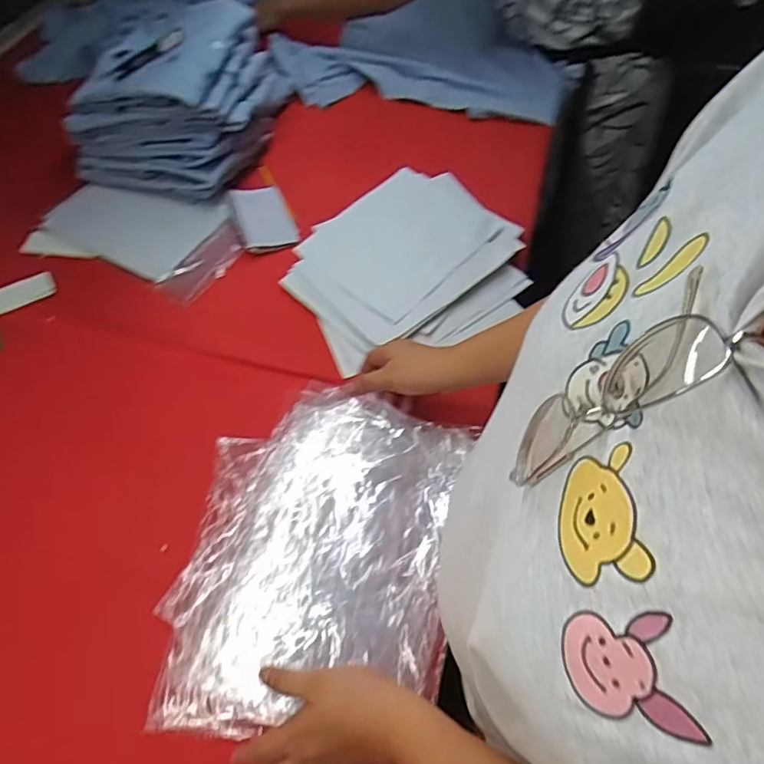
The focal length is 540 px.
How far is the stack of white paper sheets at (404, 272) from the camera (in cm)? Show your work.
Edges: (331, 355), (520, 226)
Real span ~ 34.4 cm
Span in pixels = sqrt((520 - 331)**2 + (355 - 226)**2) = 229 px
Distance = focal length * real span / span in pixels = 540 * 34.4 / 229 = 81.1 cm
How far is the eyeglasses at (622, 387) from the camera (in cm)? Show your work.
Edges: (515, 460), (763, 311)
Real span ~ 13.3 cm
Span in pixels = sqrt((763 - 515)**2 + (460 - 311)**2) = 289 px
Distance = focal length * real span / span in pixels = 540 * 13.3 / 289 = 24.9 cm
